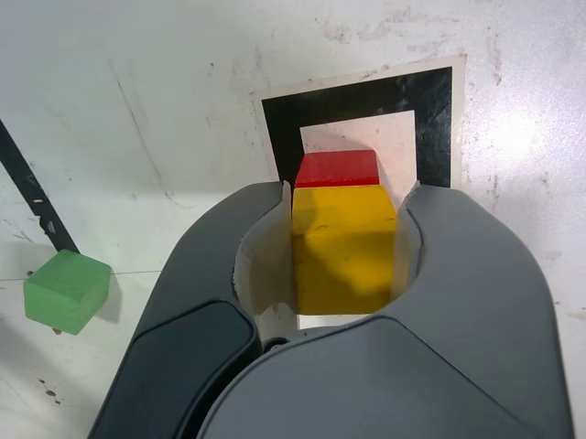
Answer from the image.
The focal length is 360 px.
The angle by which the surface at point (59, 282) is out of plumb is 6 deg.
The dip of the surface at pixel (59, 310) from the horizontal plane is 7 deg.
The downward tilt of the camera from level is 58 deg.
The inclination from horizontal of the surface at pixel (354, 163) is 85 deg.
